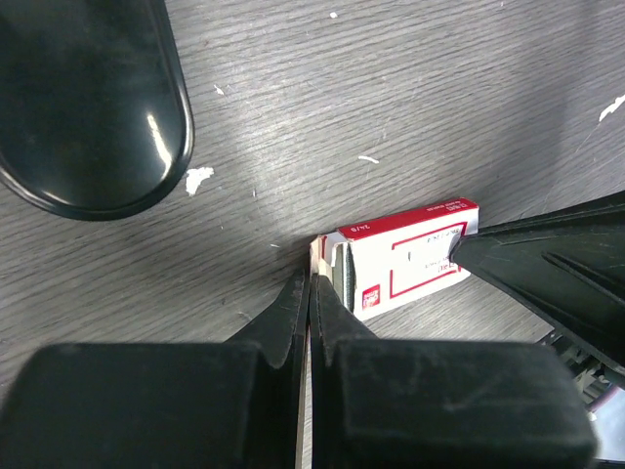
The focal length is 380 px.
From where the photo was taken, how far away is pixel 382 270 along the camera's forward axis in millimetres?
155

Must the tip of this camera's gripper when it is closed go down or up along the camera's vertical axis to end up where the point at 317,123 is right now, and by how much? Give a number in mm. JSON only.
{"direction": "up", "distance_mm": 56}

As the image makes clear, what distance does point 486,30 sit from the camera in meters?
0.15

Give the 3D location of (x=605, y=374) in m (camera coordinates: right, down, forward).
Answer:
(0.230, 0.109, 0.297)

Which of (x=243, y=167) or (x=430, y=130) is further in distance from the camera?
(x=430, y=130)

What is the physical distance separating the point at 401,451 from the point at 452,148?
0.16 meters

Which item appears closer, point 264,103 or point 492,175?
point 264,103

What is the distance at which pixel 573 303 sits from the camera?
6.25 inches

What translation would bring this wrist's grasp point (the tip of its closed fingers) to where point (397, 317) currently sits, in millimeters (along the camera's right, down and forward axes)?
(44, 23, 38)

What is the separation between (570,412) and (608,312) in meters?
0.16

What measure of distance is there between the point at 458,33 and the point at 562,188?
12.3cm

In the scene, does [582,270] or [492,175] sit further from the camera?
[492,175]

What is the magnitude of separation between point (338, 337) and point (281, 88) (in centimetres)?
8.1

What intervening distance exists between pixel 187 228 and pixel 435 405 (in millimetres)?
106

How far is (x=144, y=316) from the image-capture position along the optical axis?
0.13 metres

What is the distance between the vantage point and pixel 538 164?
199 millimetres

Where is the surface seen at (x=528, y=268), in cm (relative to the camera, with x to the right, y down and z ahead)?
(9.1, 1.4, 16.1)

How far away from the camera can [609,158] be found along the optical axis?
23.1 cm

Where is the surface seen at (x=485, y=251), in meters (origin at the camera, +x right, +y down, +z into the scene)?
(0.075, 0.007, 0.166)

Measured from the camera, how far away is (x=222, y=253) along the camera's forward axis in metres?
0.13

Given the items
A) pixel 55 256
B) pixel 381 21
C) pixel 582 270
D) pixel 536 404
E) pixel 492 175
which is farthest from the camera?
pixel 492 175

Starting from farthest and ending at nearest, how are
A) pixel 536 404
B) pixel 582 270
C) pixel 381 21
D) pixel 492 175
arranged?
1. pixel 492 175
2. pixel 582 270
3. pixel 381 21
4. pixel 536 404

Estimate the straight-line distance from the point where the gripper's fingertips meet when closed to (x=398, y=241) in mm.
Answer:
40

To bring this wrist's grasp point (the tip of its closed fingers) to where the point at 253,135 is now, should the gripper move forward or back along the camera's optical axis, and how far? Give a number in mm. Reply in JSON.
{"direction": "back", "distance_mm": 27}

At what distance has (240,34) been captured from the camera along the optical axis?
0.11 m

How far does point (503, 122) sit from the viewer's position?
6.92 inches

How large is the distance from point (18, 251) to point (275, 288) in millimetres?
81
